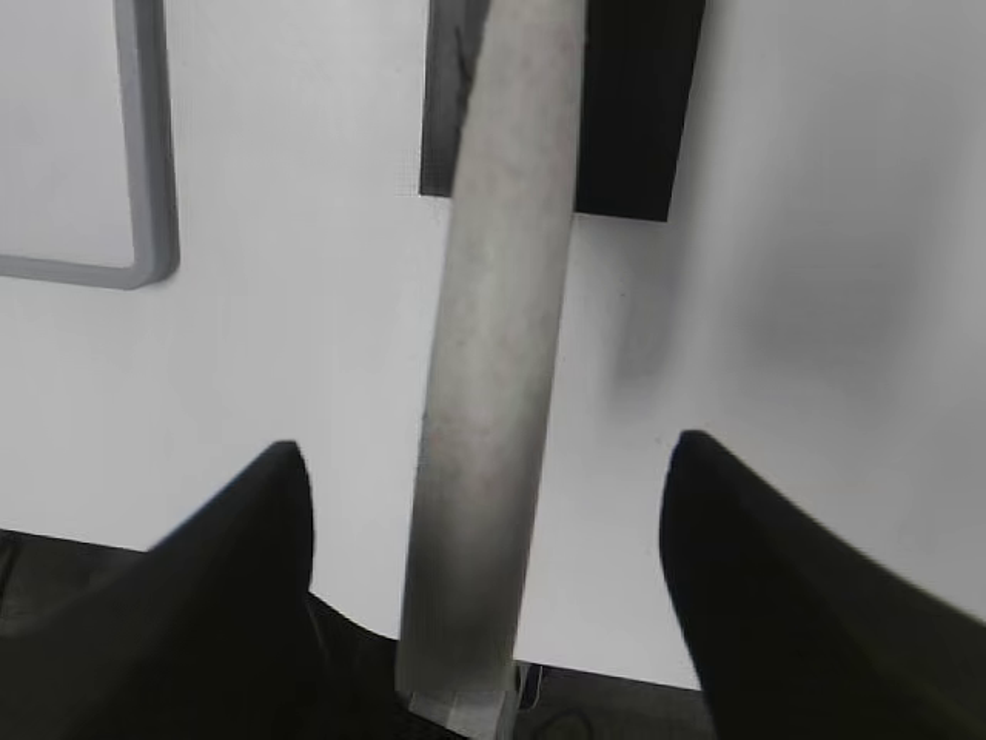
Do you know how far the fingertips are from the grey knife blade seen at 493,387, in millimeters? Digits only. 24
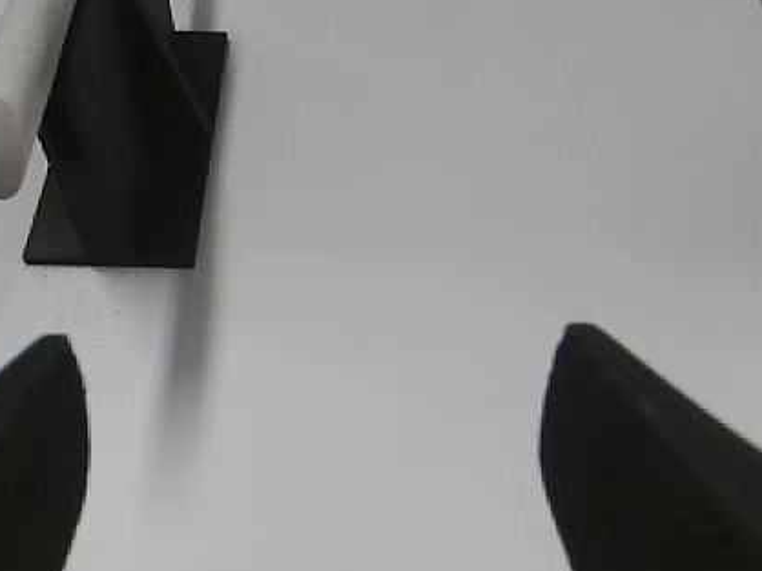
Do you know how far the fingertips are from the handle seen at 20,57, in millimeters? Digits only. 205
